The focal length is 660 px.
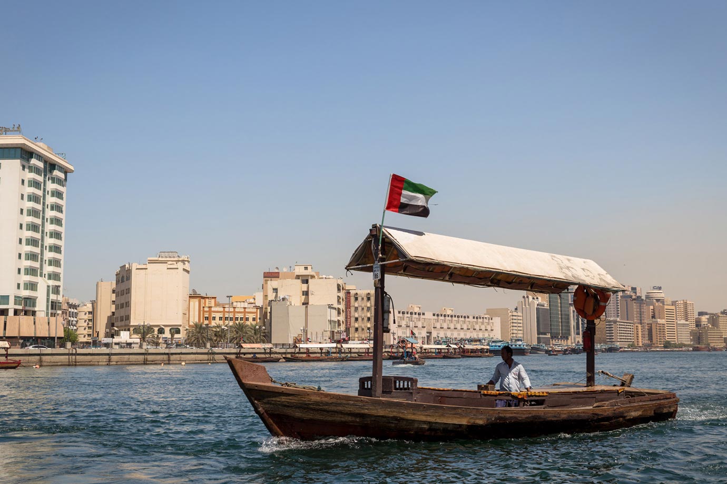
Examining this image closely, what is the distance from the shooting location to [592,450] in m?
16.0

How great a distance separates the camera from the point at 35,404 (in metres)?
28.5

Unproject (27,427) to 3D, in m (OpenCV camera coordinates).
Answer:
(-10.39, 5.75, 20.56)

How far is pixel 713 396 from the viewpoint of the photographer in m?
32.8

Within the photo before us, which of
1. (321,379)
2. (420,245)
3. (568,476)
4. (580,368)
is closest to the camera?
(568,476)

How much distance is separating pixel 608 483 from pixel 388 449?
15.3 ft

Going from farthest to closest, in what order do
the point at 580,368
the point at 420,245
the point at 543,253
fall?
the point at 580,368 → the point at 543,253 → the point at 420,245

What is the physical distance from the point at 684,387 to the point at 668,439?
2552 cm

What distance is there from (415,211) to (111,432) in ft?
37.6

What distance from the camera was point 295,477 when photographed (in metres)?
13.1

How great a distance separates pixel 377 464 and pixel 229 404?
53.5 ft

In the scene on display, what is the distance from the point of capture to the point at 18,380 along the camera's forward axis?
47.3 m

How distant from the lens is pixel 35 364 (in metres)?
73.8

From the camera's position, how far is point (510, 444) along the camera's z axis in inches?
635

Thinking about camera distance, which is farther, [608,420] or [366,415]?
[608,420]

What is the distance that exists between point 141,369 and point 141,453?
191 feet

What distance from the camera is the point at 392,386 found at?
642 inches

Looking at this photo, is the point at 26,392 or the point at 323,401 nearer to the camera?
the point at 323,401

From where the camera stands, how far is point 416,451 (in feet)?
49.0

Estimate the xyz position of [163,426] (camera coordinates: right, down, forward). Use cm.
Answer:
(-639, 590, 2125)

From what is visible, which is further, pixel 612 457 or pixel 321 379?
pixel 321 379

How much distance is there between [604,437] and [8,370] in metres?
60.3

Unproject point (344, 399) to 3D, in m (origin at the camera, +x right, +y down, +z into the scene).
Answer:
(-0.43, 3.52, 14.83)
